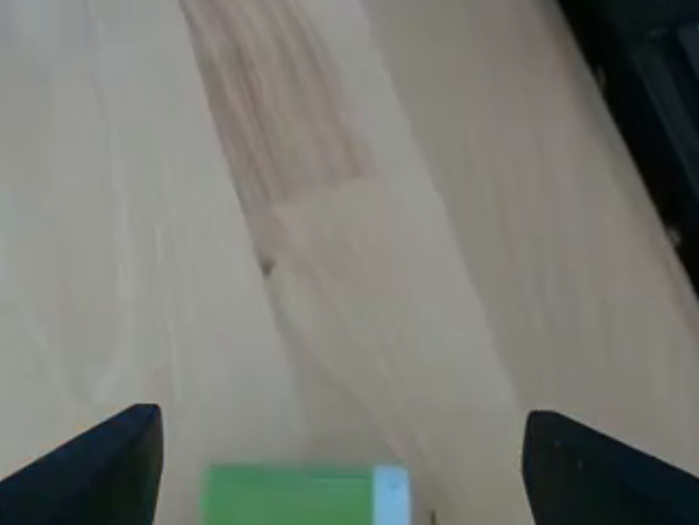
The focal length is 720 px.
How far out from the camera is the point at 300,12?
0.198 meters

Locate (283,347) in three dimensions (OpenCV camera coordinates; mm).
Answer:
(-16, 20, 168)

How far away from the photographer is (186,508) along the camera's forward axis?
0.155m

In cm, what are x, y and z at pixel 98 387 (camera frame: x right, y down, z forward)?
(-6.0, 3.0, 16.3)

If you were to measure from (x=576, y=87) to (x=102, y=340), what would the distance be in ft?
0.447

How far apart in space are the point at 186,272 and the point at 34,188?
0.047 meters

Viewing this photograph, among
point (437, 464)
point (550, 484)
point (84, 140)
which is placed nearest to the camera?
point (550, 484)

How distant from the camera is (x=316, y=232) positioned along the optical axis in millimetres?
178

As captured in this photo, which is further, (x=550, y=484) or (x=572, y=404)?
(x=572, y=404)

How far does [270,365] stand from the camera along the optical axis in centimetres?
16.6

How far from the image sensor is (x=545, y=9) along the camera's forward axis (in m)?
0.201

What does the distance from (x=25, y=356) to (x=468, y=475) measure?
0.108 m

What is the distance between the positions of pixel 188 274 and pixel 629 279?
0.106m

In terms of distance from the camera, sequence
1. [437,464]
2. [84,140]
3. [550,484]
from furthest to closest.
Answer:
[84,140], [437,464], [550,484]

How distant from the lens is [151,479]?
9.6 centimetres

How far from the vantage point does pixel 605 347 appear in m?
0.172

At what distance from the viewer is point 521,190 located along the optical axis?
0.184 metres

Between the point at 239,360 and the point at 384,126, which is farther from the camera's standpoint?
the point at 384,126

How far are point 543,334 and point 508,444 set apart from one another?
2.7cm

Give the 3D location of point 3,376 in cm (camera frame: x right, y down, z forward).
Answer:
(-8.3, 2.7, 16.2)

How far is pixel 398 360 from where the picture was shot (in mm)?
168

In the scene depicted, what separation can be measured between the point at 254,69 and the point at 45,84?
0.186 feet
